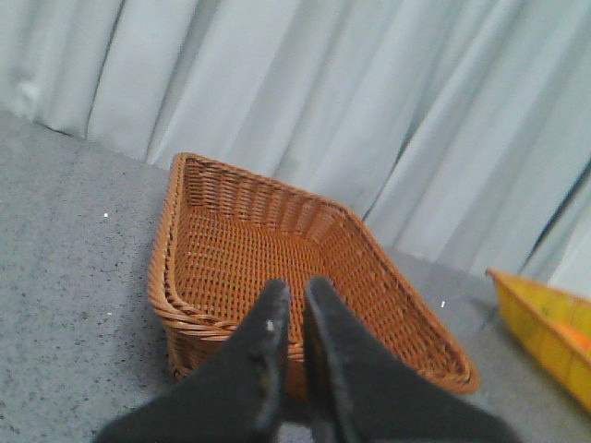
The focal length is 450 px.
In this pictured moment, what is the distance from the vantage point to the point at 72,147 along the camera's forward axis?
23.10 inches

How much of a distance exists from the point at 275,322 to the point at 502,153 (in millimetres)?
729

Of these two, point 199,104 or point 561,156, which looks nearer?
point 199,104

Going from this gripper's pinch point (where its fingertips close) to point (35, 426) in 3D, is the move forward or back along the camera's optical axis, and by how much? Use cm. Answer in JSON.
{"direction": "forward", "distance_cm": 11.9}

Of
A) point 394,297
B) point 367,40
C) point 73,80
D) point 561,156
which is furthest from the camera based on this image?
point 561,156

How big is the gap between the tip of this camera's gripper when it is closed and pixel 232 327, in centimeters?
15.8

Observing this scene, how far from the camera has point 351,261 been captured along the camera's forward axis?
1.721 feet

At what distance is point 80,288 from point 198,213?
0.203 meters

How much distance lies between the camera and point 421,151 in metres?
0.698

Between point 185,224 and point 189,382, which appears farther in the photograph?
point 185,224

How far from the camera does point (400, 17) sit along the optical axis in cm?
61.3

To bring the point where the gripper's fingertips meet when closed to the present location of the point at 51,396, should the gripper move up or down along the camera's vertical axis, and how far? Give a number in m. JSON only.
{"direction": "down", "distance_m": 0.074}

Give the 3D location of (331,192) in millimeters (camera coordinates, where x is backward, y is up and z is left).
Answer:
(-695, 16, -54)

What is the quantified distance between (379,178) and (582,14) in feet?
1.248

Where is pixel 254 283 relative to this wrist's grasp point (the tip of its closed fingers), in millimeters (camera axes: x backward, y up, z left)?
(-326, -45, 40)

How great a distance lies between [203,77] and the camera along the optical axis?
1.994 ft

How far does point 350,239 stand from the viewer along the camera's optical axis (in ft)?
1.825

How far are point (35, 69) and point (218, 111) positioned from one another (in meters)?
0.227

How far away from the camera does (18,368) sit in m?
0.261

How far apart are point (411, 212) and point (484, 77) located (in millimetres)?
235

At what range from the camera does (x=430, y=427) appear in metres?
0.052

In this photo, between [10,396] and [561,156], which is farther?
[561,156]

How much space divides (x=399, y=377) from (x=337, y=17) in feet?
2.040

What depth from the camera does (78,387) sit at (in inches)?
10.54

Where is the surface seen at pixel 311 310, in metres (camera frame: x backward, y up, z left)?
(-0.094, -0.022, -0.003)

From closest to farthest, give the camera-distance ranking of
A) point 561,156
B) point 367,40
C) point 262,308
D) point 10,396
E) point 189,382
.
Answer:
point 189,382 < point 262,308 < point 10,396 < point 367,40 < point 561,156

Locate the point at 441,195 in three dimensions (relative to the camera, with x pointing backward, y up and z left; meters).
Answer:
(-0.768, 0.013, -0.245)
